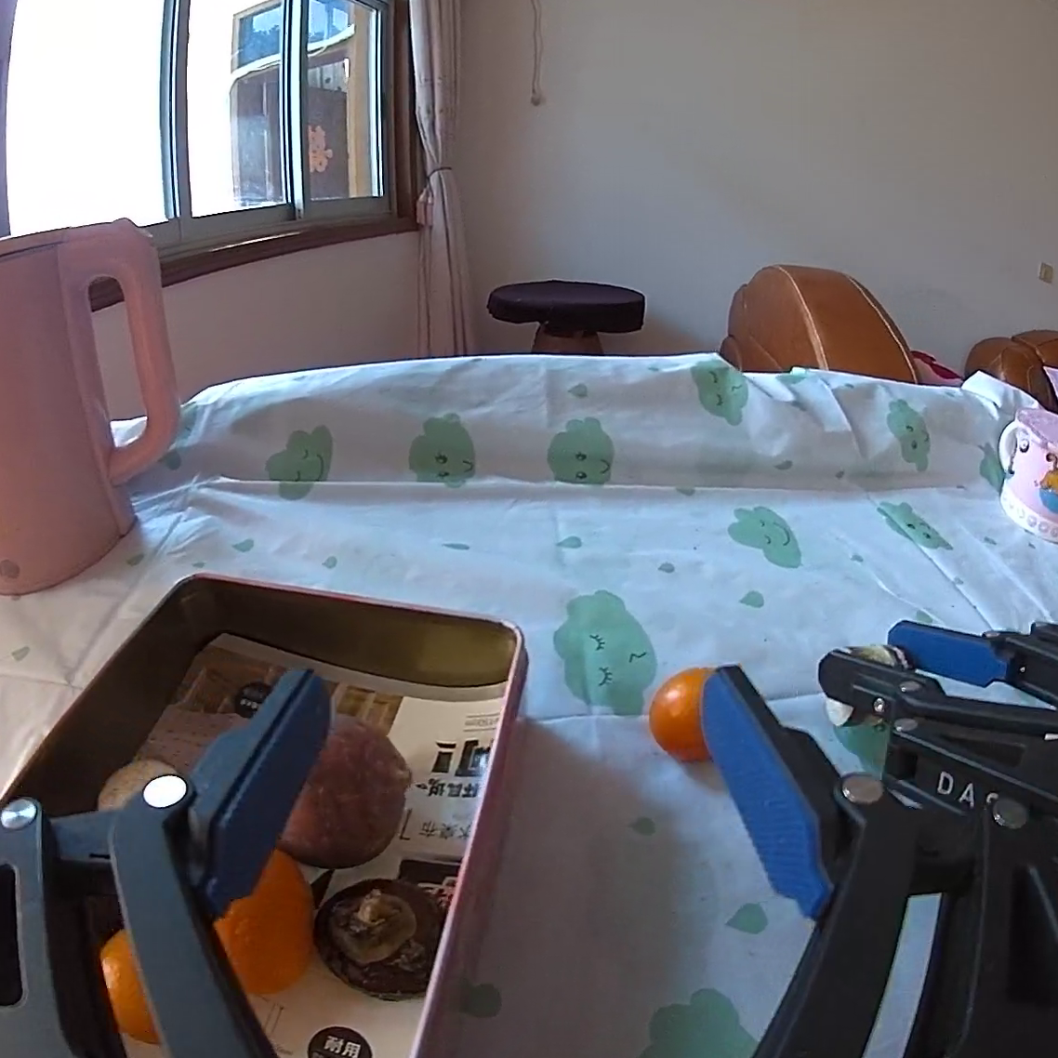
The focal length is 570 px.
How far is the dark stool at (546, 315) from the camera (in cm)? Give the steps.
True size: about 56.1 cm
Opposite edges: (490, 313), (643, 320)
Apparent size = sqrt((643 - 490)^2 + (320 - 313)^2) = 153 px
Depth = focal length * true size / apparent size = 570 * 56.1 / 153 = 209.0 cm
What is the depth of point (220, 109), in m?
1.100
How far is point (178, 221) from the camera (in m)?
1.063
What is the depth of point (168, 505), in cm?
34.2
